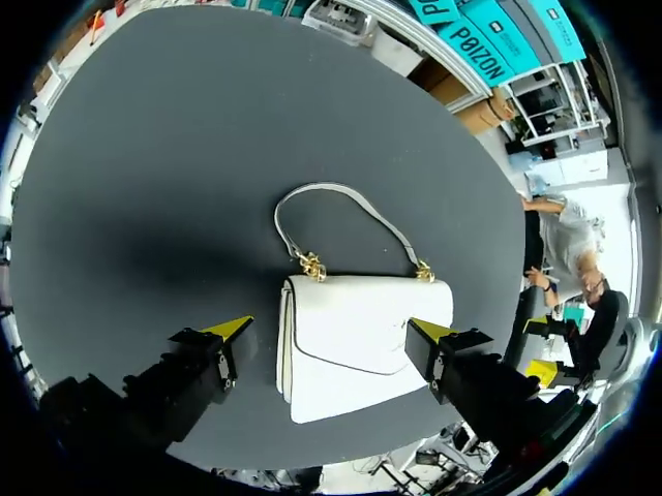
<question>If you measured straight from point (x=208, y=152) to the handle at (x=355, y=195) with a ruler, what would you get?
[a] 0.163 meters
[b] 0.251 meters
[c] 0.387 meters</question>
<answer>[a] 0.163 meters</answer>
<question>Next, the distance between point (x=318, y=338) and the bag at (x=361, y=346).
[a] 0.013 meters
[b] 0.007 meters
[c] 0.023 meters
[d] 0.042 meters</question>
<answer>[d] 0.042 meters</answer>
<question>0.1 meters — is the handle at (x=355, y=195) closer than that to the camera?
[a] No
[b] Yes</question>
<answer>[a] No</answer>
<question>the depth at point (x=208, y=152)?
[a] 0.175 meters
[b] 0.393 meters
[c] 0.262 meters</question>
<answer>[a] 0.175 meters</answer>
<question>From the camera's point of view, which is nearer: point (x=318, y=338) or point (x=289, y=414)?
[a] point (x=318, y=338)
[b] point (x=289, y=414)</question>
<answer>[a] point (x=318, y=338)</answer>
